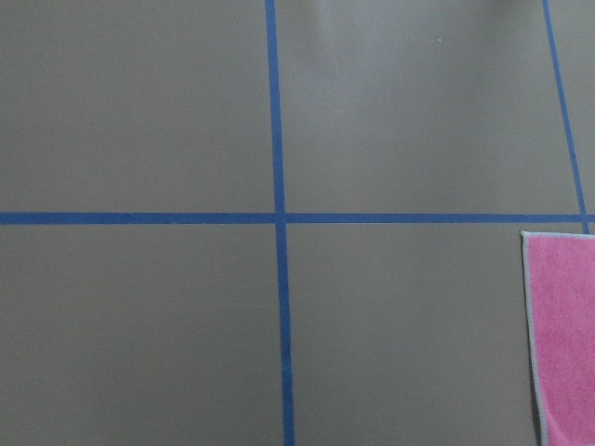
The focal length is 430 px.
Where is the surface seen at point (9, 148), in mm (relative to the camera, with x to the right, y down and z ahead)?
(-230, -61, 344)

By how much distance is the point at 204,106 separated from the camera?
1.321ft

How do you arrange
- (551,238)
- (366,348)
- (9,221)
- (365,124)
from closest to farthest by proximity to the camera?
(9,221)
(366,348)
(365,124)
(551,238)

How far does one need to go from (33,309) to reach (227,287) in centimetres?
15.1

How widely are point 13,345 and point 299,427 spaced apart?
24.2 centimetres

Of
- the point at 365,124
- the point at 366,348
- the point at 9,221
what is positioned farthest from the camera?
the point at 365,124

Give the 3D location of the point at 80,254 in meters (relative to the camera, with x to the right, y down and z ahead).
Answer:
(-0.176, 0.024, 0.349)

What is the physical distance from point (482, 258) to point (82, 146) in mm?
417

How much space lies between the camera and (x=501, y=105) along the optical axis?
52.7 cm

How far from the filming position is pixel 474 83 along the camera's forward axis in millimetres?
518

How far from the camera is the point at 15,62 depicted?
0.355 m

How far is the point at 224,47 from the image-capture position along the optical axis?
41.9cm

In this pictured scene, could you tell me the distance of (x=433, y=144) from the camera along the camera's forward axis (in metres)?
0.483

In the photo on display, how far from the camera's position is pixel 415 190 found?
18.31 inches

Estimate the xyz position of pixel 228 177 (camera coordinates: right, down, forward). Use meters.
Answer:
(-0.064, -0.044, 0.399)

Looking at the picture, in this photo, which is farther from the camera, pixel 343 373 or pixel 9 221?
pixel 343 373

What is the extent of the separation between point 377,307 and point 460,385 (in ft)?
0.406

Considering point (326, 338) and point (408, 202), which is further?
point (408, 202)

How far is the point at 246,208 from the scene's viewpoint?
40.0cm

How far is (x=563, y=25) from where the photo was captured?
59.0 centimetres

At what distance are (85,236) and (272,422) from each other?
224 millimetres

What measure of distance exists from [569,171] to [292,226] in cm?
38.2

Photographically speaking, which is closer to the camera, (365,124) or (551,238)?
(365,124)
